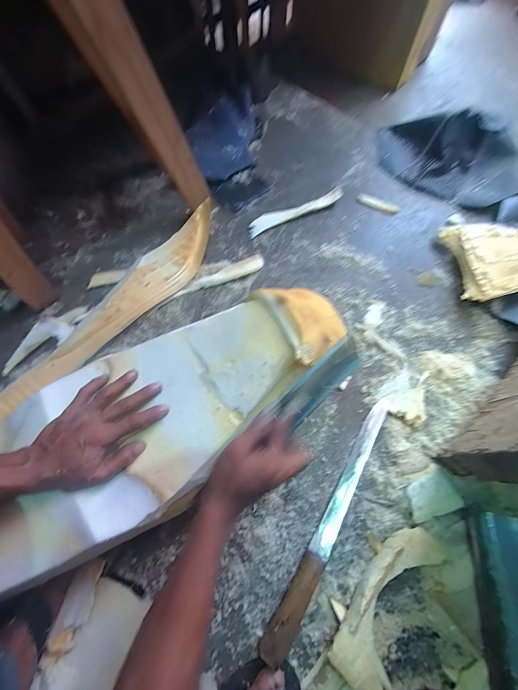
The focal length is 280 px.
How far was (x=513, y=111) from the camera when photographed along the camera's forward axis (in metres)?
0.91

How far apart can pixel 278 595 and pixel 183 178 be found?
0.76 m

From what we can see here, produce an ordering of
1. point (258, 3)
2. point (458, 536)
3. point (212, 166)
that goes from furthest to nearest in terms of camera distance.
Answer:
point (258, 3) > point (212, 166) > point (458, 536)

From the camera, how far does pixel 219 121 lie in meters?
0.72

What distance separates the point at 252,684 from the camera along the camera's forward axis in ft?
1.24

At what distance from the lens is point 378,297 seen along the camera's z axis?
0.58 metres

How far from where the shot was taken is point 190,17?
0.81m

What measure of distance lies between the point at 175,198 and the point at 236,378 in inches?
20.78

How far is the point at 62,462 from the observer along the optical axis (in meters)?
0.34

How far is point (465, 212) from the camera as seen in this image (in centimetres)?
62.8

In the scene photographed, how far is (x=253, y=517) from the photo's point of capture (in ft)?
1.50

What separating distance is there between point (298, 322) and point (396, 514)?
0.36 meters

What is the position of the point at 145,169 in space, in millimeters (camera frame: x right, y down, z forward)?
(-294, -454, 719)

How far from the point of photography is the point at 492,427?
390 mm

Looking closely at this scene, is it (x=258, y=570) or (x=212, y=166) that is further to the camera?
(x=212, y=166)

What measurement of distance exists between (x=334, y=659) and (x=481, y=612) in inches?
8.71

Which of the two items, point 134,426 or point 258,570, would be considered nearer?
point 134,426

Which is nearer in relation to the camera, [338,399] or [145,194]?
[338,399]

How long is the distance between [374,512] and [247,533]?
20.9 cm

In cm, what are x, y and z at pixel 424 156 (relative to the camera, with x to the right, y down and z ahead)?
(40.5, -46.2, 68.4)

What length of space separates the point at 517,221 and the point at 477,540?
615 millimetres

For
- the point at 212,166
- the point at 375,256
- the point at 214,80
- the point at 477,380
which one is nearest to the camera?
the point at 477,380

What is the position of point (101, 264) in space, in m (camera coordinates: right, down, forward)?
(-0.353, -0.180, 0.626)
